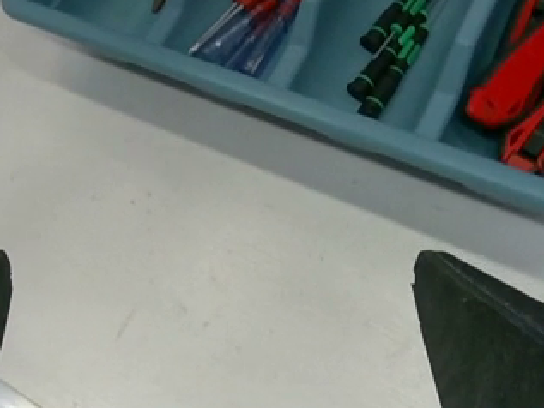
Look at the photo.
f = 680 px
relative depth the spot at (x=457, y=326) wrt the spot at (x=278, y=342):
-14.6 inches
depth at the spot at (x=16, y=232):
22.3 inches
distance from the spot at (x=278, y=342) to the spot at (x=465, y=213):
6.6 inches
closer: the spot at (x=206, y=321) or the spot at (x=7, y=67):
The spot at (x=206, y=321)
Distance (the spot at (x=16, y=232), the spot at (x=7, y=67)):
7.0 inches
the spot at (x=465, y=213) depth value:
20.2 inches
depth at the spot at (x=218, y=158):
22.1 inches
